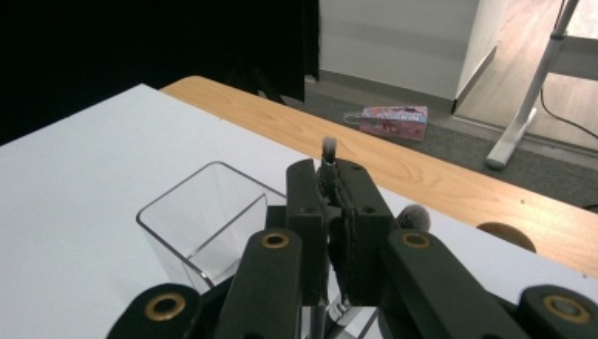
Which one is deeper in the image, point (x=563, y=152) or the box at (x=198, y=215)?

Point (x=563, y=152)

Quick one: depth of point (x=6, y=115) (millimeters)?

933 mm

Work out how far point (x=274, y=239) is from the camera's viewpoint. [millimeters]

73 mm

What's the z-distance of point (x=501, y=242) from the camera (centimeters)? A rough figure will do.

27 cm

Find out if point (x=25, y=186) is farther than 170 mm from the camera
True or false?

True

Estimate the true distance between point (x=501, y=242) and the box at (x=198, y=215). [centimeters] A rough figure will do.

24 cm

